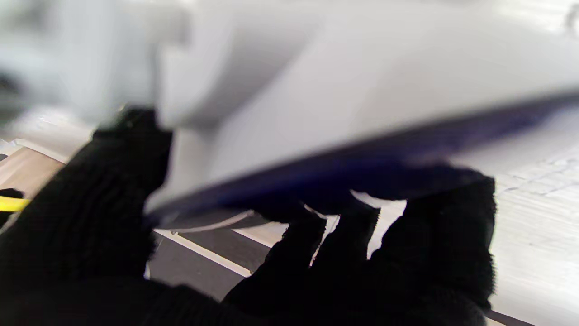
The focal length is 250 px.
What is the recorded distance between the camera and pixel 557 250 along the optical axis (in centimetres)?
17.7

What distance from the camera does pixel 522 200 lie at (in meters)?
0.149

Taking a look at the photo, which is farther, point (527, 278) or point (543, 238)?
point (527, 278)

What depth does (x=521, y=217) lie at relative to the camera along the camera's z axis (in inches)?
6.37

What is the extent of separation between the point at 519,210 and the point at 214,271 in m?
0.424

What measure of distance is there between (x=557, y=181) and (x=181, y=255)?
49.4cm

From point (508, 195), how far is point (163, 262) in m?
0.495

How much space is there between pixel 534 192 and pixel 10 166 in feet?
2.897

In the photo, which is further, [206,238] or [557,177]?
[206,238]

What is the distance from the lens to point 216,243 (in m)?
0.460

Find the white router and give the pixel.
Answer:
[325, 90]

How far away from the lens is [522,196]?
14.7 centimetres

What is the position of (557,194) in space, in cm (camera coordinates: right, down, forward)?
(15.1, 1.7, 13.6)

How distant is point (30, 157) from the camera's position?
0.568m

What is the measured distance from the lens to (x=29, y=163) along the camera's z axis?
0.561 metres

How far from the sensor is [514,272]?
226mm

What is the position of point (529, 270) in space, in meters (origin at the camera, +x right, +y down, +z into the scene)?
(0.214, 0.094, 0.215)

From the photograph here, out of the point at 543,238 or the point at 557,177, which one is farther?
the point at 543,238
